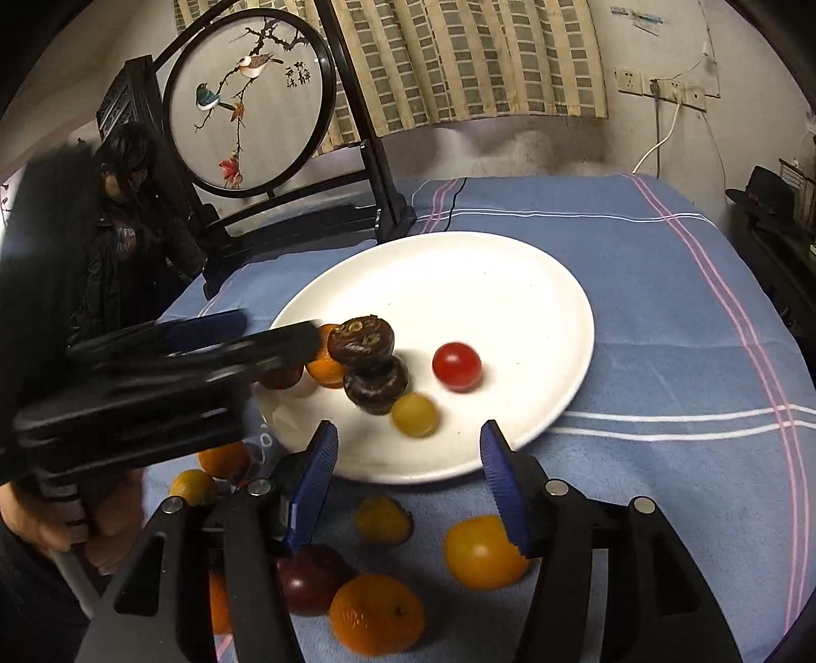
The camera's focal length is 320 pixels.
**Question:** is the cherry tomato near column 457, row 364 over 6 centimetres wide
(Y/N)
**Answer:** N

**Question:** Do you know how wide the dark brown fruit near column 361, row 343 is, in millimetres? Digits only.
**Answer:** 40

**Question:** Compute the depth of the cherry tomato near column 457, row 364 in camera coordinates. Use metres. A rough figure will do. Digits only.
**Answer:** 0.19

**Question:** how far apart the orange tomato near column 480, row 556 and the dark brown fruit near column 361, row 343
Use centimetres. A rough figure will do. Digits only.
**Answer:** 13

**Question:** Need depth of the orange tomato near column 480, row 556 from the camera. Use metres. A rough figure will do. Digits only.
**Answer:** 0.11

